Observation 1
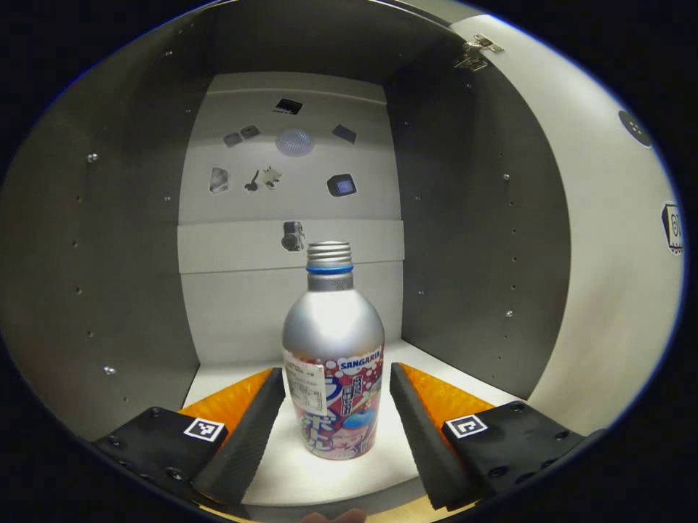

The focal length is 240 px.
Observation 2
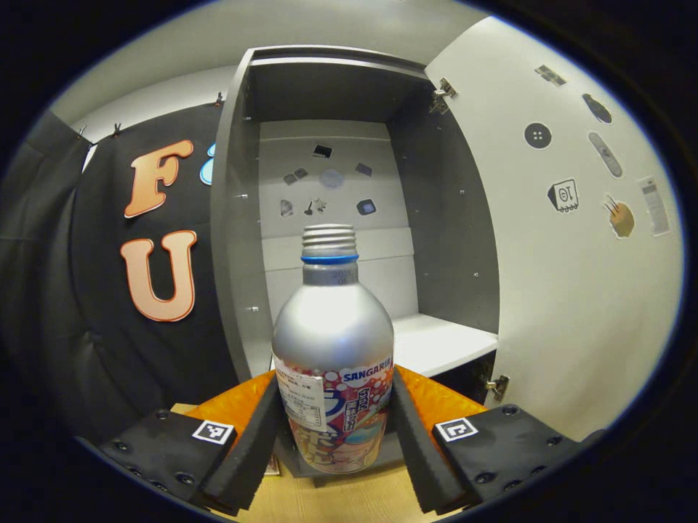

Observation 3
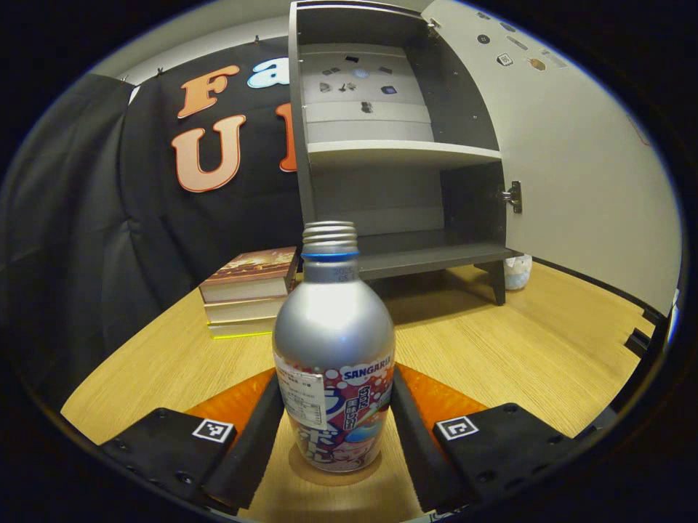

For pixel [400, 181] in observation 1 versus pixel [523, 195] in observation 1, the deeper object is pixel [400, 181] in observation 1.
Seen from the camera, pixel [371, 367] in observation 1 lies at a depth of 5 in.
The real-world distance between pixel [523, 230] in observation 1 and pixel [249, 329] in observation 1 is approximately 15 in.
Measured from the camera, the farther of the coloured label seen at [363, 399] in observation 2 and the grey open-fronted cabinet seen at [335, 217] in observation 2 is the grey open-fronted cabinet.
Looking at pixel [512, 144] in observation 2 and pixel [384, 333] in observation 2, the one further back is pixel [512, 144] in observation 2.
